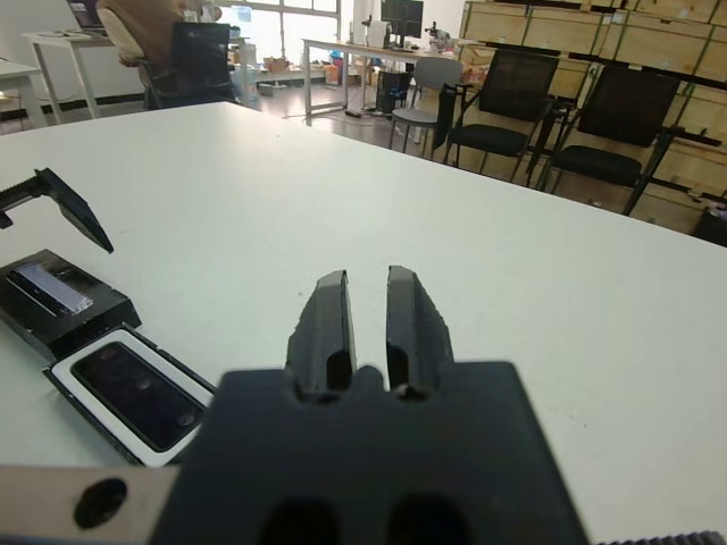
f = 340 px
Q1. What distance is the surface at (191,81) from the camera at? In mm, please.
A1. That's 2018 mm.

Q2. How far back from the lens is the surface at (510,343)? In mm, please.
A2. Looks like 268 mm.

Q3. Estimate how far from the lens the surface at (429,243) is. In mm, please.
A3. I'd estimate 384 mm.

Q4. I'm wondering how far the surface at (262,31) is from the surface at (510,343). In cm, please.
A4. About 464.2 cm apart.

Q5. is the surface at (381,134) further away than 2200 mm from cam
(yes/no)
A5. Yes

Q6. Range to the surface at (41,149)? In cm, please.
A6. The camera is 50.9 cm from the surface at (41,149).

